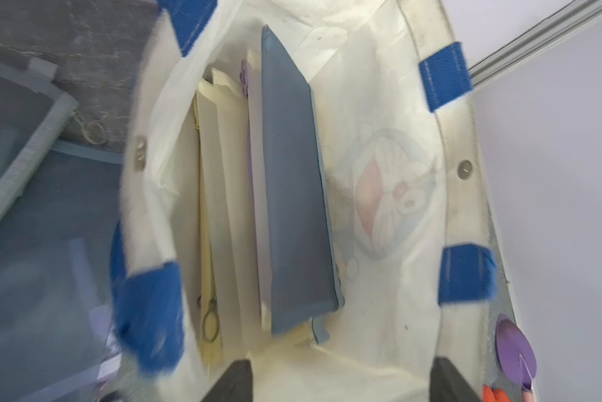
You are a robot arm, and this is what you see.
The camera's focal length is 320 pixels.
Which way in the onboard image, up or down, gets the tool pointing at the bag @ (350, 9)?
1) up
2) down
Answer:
1
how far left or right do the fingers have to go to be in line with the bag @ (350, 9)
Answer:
right 1.3 cm
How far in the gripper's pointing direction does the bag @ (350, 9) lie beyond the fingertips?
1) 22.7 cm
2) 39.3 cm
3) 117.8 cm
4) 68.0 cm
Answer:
1
